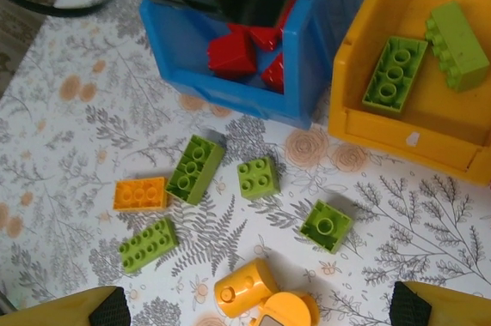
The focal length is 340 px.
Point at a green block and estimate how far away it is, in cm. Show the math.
Location: (460, 54)
Endpoints: (436, 8), (475, 87)
Apparent size = sqrt((475 - 436)**2 + (87 - 8)**2) = 88 px
Actual size ~ 7.0 cm
Distance from the camera = focal length * actual size / apparent size = 340 * 7.0 / 88 = 27.0 cm
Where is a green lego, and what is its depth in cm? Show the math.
Location: (326, 226)
Endpoints: (309, 216), (343, 237)
Apparent size = sqrt((343 - 309)**2 + (237 - 216)**2) = 40 px
Actual size ~ 3.2 cm
Distance from the camera = focal length * actual size / apparent size = 340 * 3.2 / 40 = 27.2 cm
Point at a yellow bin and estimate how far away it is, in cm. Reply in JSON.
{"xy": [477, 121], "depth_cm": 26.0}
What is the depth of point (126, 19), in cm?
46.3
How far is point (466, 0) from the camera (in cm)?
28.8
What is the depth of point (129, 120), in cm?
40.8
